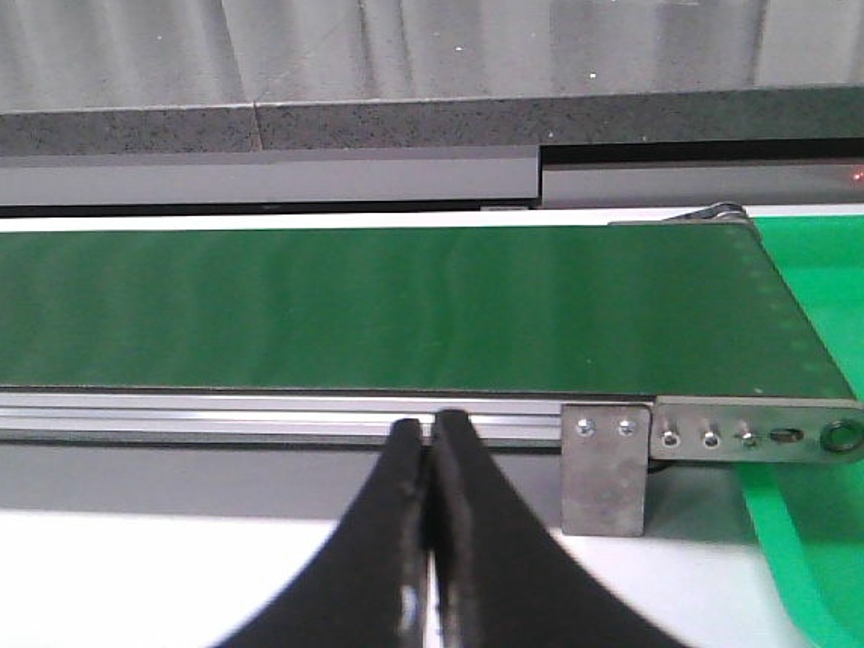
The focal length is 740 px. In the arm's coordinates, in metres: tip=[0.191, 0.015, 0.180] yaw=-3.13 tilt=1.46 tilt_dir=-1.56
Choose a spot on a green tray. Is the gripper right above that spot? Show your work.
Green tray: at (831, 526)
Spot straight below the gripper: below the image
Offset right in the image ≈ 0.158 m
Offset up in the image ≈ 0.139 m
Image right, in the arm's axes = (cos(yaw), sin(yaw)) = (cos(-3.13), sin(-3.13)) = (-1.000, -0.012)
Image up, in the arm's axes = (-sin(yaw), cos(yaw)) = (0.012, -1.000)
Move = offset right × image right + offset up × image up = 0.158 × (-1.000, -0.012) + 0.139 × (0.012, -1.000) = (-0.156, -0.141) m
Target = tip + move = (0.191, 0.015) + (-0.156, -0.141) = (0.035, -0.126) m
Length of the move = √((-0.156)² + (-0.141)²) = 0.210 m
Lined up (within 0.02 m)? 0.210 ≥ 0.02, so no
